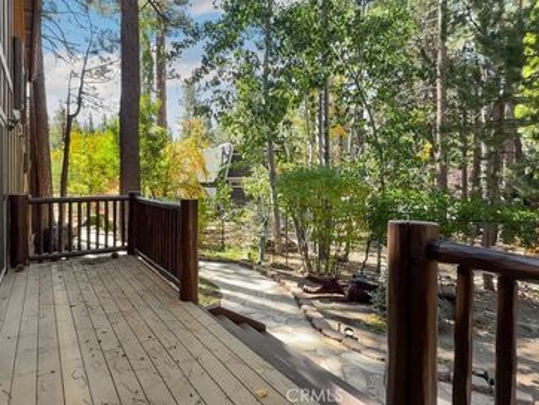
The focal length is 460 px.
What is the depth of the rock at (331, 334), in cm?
557.4
